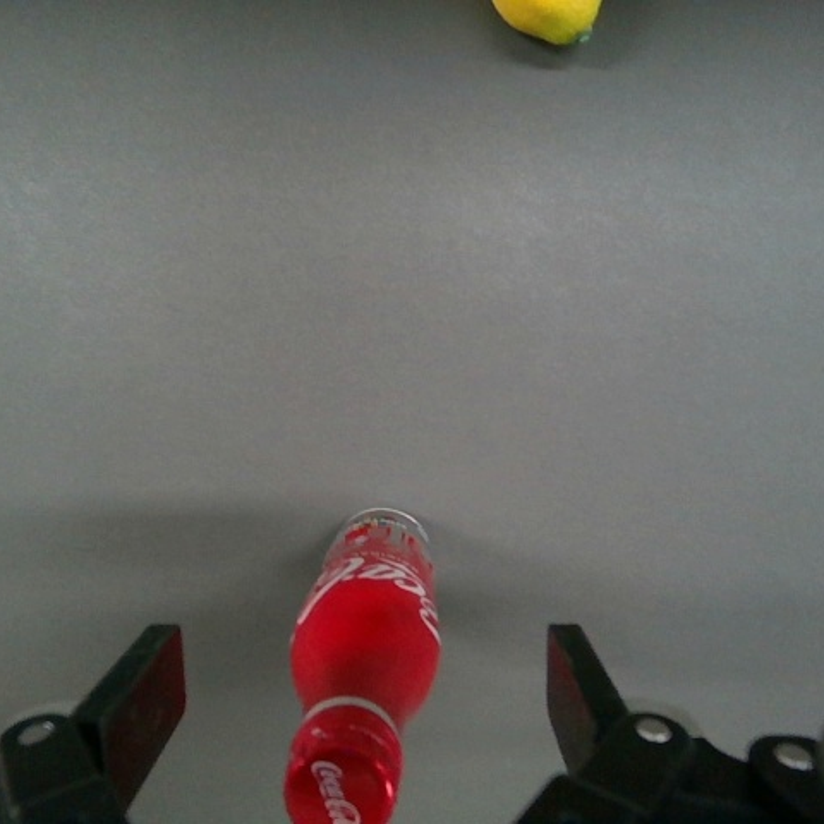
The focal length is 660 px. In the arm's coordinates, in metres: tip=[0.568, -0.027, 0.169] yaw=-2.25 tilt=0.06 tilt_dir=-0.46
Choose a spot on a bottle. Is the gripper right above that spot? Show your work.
Bottle: pixel (366, 642)
Spot straight below the gripper: (386, 494)
Gap right in the picture: about 0.000 m
Gap up in the picture: about -0.016 m
Picture right, in the arm's axes = (cos(yaw), sin(yaw)) = (cos(-2.25), sin(-2.25)) = (-0.628, -0.778)
Picture up, in the arm's axes = (-sin(yaw), cos(yaw)) = (0.778, -0.628)
Move = gap right * picture right + gap up * picture up = 0.000 * (-0.628, -0.778) + (-0.016) * (0.778, -0.628) = (-0.012, 0.010) m
New position = tip + move = (0.568, -0.027) + (-0.012, 0.010) = (0.556, -0.017) m
Length of the move = sqrt((-0.012)^2 + 0.010^2) = 0.016 m
Lined up (within 0.02 m)? 0.016 < 0.02, so yes
